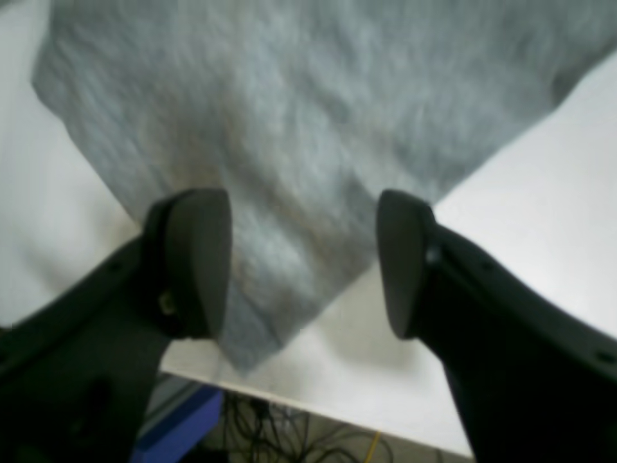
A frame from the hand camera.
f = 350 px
So how far away from us is pixel (16, 235) in this picture?
17.1 centimetres

Looking at this photo, what's the depth of pixel (364, 95)?
13.1 centimetres

What is the direct line distance between pixel (308, 152) and pixel (16, 235)?
15.3 centimetres

Along the viewing direction, how far away is pixel (598, 93)?
11.6 centimetres

